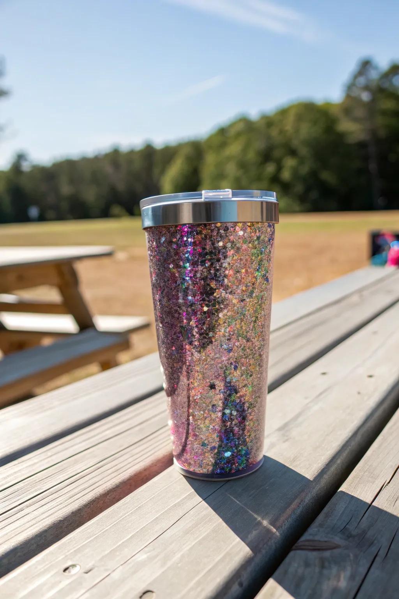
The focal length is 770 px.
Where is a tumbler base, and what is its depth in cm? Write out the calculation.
Pixel: (218, 476)
Edge pixels: (180, 474), (261, 465)
Size in the image = √((261 − 180)² + (474 − 465)²) = 81 px
Actual size ≈ 5.4 cm
Distance from the camera = focal length × actual size ÷ size in the image = 770 × 5.4 ÷ 81 = 51.3 cm
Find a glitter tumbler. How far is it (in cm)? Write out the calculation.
Pixel: (214, 323)
Edge pixels: (209, 192), (216, 479)
Size in the image = √((216 − 209)² + (479 − 192)²) = 287 px
Actual size ≈ 18.4 cm
Distance from the camera = focal length × actual size ÷ size in the image = 770 × 18.4 ÷ 287 = 49.4 cm
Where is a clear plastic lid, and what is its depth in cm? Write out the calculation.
Pixel: (210, 207)
Edge pixels: (141, 210), (278, 205)
Size in the image = √((278 − 141)² + (210 − 205)²) = 137 px
Actual size ≈ 8.5 cm
Distance from the camera = focal length × actual size ÷ size in the image = 770 × 8.5 ÷ 137 = 47.8 cm
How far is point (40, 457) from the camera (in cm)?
54.5
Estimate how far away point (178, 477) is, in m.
0.517
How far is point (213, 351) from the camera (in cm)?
49.3
